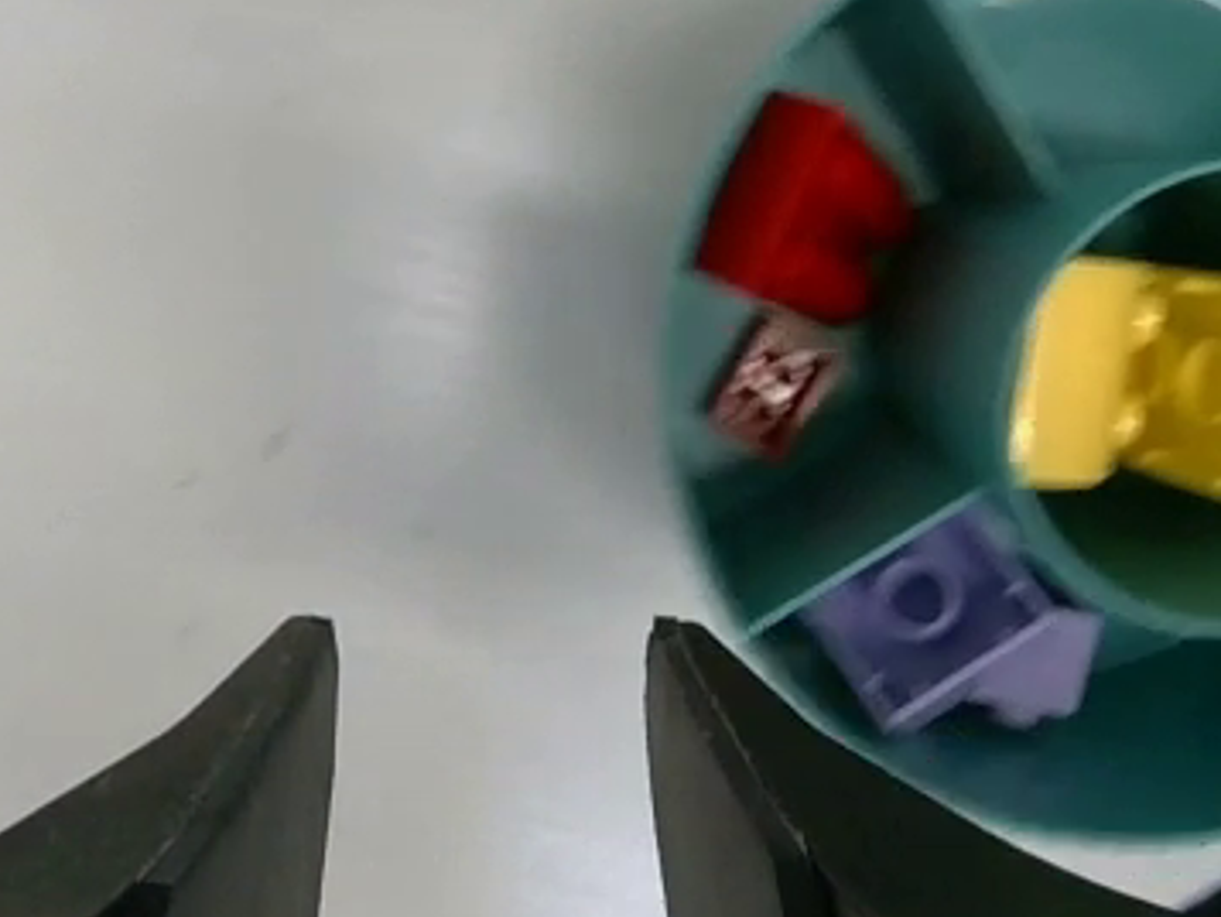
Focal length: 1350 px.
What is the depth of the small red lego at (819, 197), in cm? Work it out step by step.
True size ≈ 2.9 cm
Endpoints: (770, 303), (853, 127)
Size in the image = sqrt((853 - 770)^2 + (303 - 127)^2) = 195 px
Depth = focal length * true size / size in the image = 1350 * 2.9 / 195 = 20.1 cm
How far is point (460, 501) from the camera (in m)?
0.302
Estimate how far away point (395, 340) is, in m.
0.296
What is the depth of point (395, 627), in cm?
30.8
